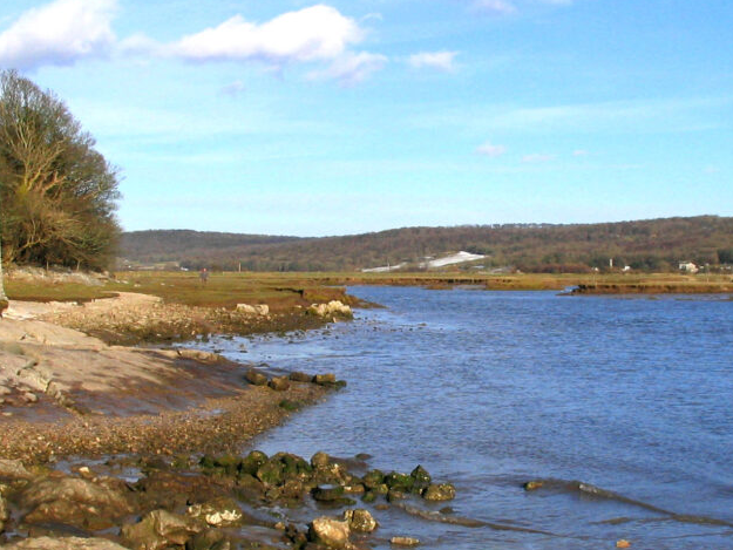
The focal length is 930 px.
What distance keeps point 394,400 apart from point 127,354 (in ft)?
19.4

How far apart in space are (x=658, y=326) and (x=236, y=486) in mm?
41331

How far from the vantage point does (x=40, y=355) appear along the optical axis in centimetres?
1717

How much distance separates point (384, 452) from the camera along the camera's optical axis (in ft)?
49.4

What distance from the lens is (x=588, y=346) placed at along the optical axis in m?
36.7

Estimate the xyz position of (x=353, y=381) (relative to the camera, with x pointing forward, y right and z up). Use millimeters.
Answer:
(24171, -328, -2763)

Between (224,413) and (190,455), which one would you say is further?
(224,413)

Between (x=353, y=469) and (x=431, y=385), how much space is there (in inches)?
431

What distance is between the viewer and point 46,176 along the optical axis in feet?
165

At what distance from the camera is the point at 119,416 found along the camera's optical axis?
15.1 meters

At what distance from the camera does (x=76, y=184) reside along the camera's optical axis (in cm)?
5358

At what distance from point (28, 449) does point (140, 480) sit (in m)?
1.97

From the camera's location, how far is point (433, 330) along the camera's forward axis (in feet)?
148

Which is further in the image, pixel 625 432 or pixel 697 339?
pixel 697 339

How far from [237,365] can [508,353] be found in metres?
13.2

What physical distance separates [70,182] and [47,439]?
42661 mm

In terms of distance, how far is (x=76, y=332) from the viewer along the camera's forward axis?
23.8 m

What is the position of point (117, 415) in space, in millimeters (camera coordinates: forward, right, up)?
(15153, -3990, -2263)

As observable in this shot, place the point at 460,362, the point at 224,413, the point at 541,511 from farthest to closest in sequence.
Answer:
the point at 460,362 → the point at 224,413 → the point at 541,511

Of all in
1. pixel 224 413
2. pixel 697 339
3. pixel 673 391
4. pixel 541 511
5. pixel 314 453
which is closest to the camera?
pixel 541 511

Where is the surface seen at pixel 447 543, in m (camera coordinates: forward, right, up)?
(10.04, 0.88, -2.90)

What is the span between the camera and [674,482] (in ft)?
43.4
